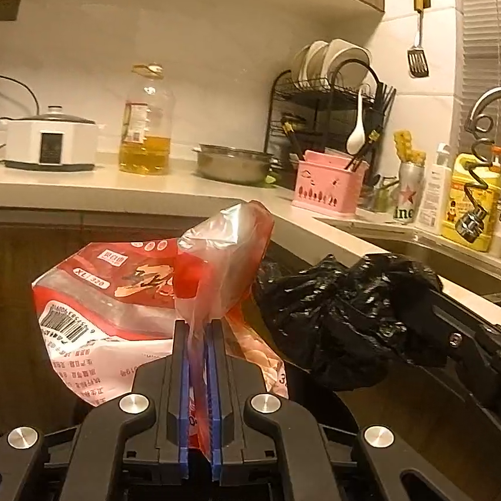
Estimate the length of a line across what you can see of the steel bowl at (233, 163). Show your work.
Real span ≈ 23.7 cm
Edge pixels: (197, 160), (268, 170)
Apparent span = sqrt((268 - 197)^2 + (170 - 160)^2) = 72 px
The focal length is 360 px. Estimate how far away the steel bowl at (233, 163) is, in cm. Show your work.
Depth = focal length * real span / apparent span = 360 * 23.7 / 72 = 118.5 cm
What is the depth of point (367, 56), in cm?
98.4
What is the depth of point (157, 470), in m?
0.07
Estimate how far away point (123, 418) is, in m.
0.07
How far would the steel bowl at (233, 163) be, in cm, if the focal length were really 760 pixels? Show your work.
Depth = focal length * real span / apparent span = 760 * 23.7 / 72 = 250.2 cm
